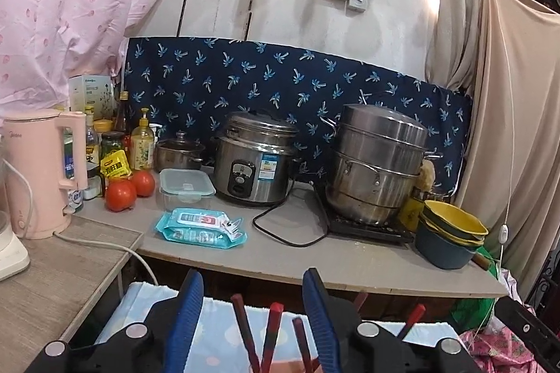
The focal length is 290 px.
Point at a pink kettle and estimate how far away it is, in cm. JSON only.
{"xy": [44, 173], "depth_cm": 43.4}
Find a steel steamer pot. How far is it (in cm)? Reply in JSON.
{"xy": [377, 164], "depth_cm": 70.3}
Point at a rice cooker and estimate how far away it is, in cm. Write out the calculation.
Location: (256, 169)
Edges: (215, 156), (291, 163)
Size in pixels = sqrt((291 - 215)^2 + (163 - 156)^2) = 76 px
Physical size: about 22.9 cm
Distance = focal length * physical size / size in pixels = 290 * 22.9 / 76 = 87.4 cm
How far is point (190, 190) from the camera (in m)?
0.734
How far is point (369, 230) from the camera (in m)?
0.764
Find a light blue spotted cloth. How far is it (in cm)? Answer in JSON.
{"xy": [200, 369], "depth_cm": 34.4}
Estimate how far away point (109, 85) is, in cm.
96.1
